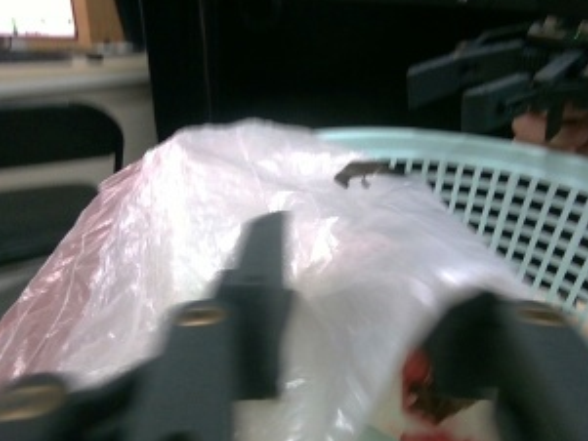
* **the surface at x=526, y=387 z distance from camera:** 5.9 cm
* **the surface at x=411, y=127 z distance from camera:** 131.0 cm
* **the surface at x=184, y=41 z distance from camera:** 145.9 cm
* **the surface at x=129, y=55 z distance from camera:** 184.7 cm
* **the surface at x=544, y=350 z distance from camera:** 6.1 cm
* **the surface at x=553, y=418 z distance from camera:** 5.0 cm
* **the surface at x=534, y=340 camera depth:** 6.4 cm
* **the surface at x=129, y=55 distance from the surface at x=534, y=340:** 206.8 cm
